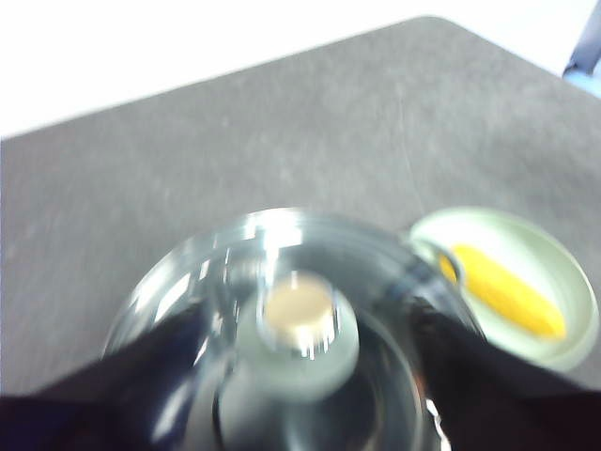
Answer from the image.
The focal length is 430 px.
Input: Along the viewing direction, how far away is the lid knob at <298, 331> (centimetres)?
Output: 21.7 cm
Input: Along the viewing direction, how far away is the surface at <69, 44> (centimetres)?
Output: 57.6 cm
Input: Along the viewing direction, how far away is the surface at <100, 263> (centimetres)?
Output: 47.4 cm
